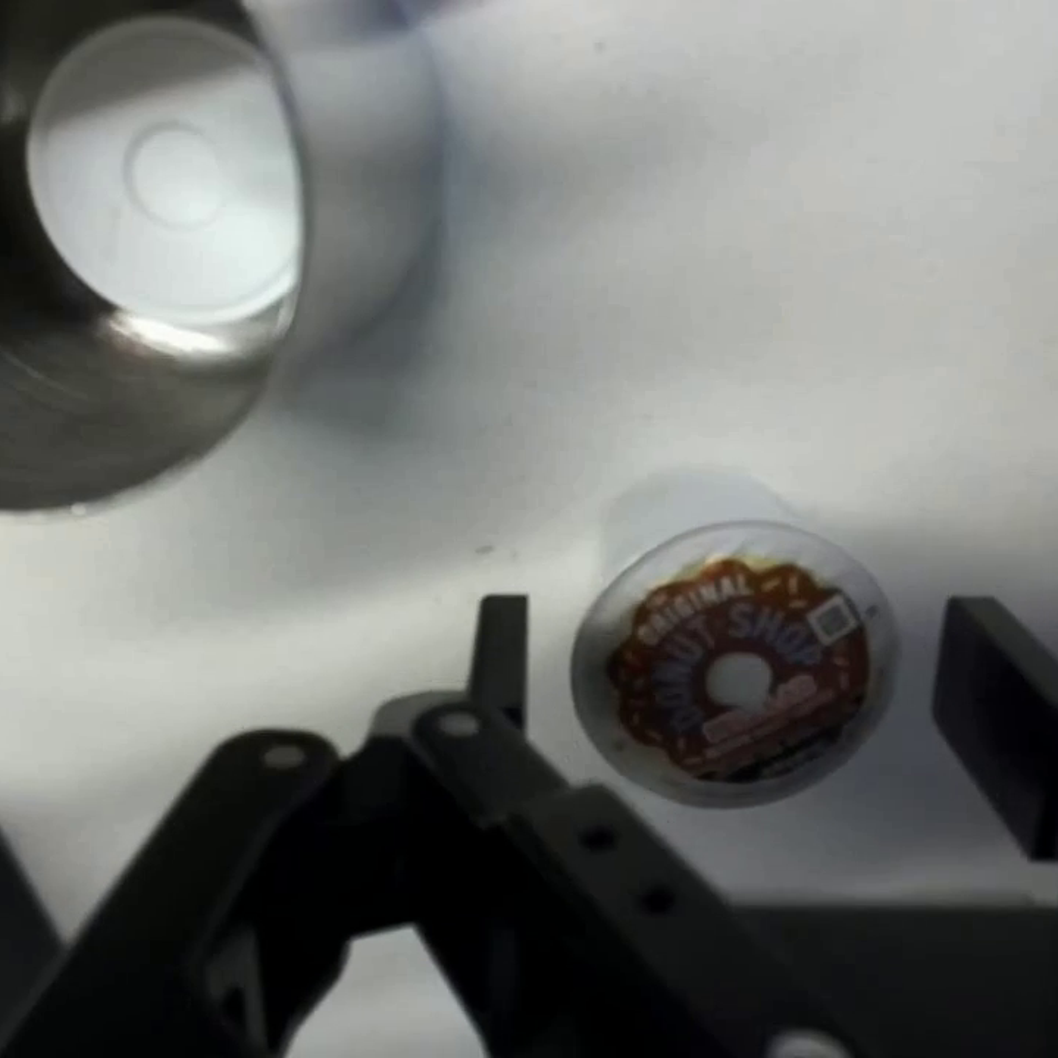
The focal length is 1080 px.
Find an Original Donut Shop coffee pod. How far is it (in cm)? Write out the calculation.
Position in the image: (738, 634)
Edge pixels: (594, 605), (890, 690)
Size in the image = √((890 - 594)² + (690 - 605)²) = 308 px
Real size ≈ 4.6 cm
Depth = focal length · real size / size in the image = 1080 · 4.6 / 308 = 16.1 cm
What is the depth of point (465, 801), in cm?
10.6
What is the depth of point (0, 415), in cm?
12.2
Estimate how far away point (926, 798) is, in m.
0.225
